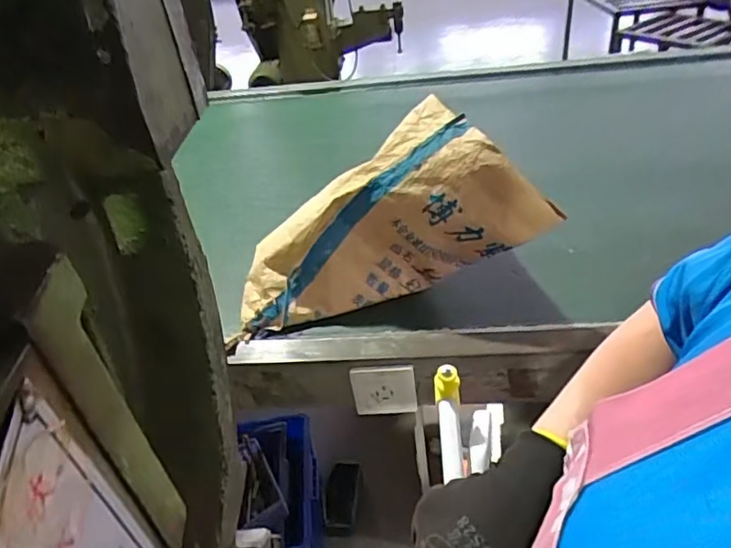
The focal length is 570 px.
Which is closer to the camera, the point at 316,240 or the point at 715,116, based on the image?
the point at 316,240

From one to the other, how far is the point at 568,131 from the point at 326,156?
66.0 cm

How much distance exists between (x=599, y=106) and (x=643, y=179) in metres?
0.256

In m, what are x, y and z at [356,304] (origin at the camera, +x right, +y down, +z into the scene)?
(-0.014, 0.048, 0.883)

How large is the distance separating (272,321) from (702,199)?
4.504ft

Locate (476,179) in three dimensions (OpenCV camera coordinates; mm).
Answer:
(147, -126, 756)

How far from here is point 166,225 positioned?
0.189 meters

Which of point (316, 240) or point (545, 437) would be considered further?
point (316, 240)

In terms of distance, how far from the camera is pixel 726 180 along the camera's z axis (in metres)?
1.621

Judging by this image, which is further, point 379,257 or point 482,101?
point 482,101

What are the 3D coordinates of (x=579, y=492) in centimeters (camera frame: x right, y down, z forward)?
(8.8, 9.0, 23.5)

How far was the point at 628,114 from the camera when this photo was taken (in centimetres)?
154.8

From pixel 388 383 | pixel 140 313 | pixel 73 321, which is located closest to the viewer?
pixel 73 321

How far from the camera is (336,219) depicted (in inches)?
33.10

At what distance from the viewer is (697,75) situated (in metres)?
1.553

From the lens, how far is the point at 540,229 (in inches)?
31.01

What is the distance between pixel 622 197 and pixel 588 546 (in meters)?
1.580

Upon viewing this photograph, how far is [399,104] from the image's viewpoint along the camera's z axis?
1711 mm

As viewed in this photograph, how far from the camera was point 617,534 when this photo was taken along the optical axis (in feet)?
0.686

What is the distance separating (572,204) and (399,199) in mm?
949

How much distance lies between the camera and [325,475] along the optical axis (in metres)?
1.613

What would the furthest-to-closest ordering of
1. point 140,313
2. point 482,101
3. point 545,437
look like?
point 482,101, point 545,437, point 140,313

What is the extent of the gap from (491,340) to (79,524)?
705 millimetres
